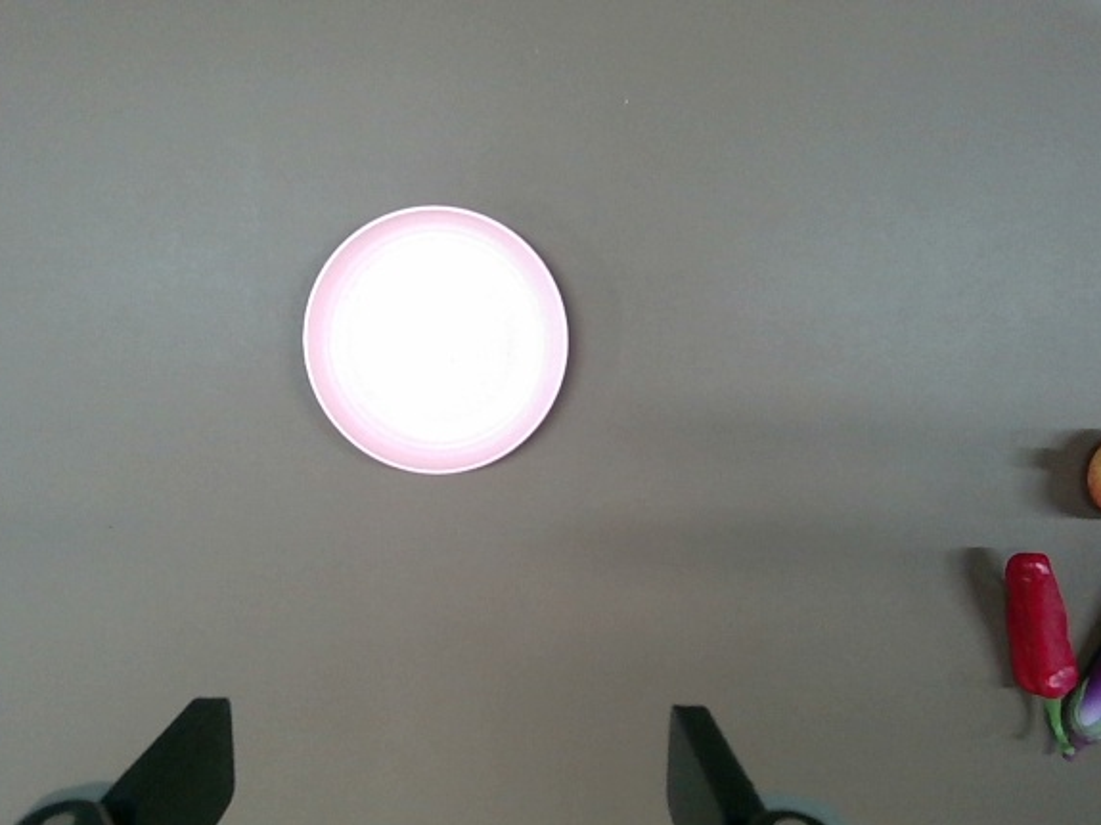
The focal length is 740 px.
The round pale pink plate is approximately 19.8 cm in width.
